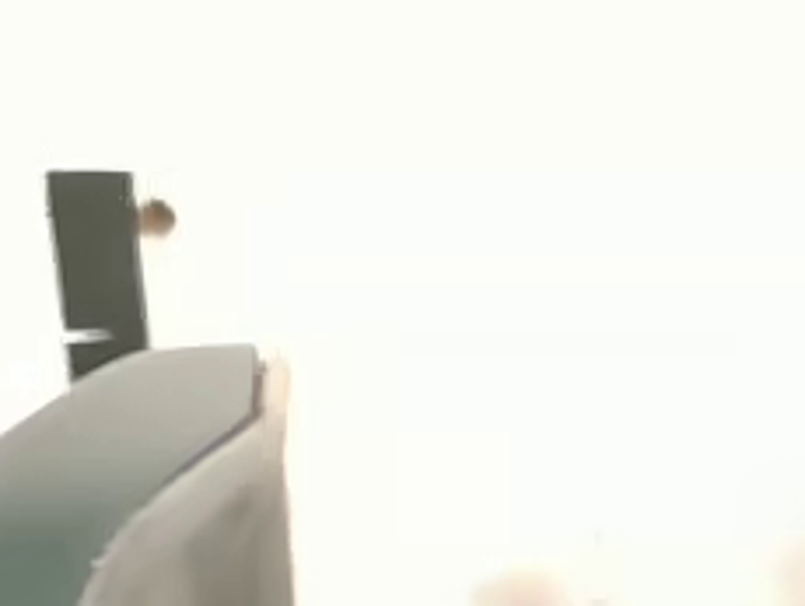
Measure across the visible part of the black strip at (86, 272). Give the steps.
Real size ≈ 1.8 cm
Edge pixels: (56, 276), (140, 266)
Size in pixels = √((140 − 56)² + (276 − 266)²) = 85 px
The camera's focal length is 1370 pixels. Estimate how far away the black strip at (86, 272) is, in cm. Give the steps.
Depth = focal length × real size / size in pixels = 1370 × 1.8 / 85 = 29.0 cm
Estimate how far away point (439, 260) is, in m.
0.266
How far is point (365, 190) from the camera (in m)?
0.263
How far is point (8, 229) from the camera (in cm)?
28.4
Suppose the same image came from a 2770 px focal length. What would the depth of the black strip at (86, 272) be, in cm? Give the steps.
Depth = focal length × real size / size in pixels = 2770 × 1.8 / 85 = 58.7 cm
